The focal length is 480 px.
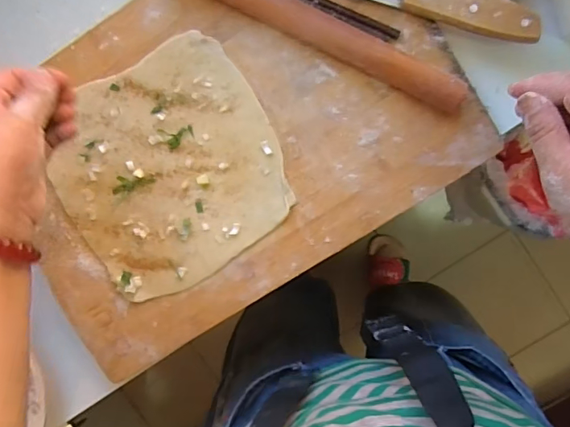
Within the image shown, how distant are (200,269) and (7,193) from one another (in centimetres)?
18.8

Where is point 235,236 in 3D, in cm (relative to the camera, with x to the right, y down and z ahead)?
(-4.6, 2.1, 45.9)

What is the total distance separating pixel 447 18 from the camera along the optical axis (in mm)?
404

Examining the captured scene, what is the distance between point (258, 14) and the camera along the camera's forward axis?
1.380 ft

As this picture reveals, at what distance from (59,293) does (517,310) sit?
3.864ft

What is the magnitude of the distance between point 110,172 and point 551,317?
3.801ft

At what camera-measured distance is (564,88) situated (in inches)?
10.67

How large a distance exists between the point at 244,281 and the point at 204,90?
18.4 cm

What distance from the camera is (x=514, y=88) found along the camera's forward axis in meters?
0.299

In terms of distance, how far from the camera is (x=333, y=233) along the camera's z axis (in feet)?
1.472

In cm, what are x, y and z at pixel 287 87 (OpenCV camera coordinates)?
(0.3, -11.6, 43.9)

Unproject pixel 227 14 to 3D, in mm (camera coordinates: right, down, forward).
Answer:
(-50, -177, 432)

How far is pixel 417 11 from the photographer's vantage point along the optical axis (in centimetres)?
40.7

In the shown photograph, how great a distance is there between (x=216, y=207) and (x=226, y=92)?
0.353ft

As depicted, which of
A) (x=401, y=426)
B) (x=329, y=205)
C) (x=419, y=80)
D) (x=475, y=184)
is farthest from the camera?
(x=475, y=184)

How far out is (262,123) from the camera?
443 mm

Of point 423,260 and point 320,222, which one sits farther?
point 423,260

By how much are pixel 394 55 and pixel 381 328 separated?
25.2 cm

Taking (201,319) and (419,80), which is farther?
(201,319)

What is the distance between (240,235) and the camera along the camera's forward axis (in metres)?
0.458

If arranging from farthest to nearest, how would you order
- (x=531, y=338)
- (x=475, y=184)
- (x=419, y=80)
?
(x=531, y=338) > (x=475, y=184) > (x=419, y=80)

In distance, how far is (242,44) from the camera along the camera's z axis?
438 millimetres
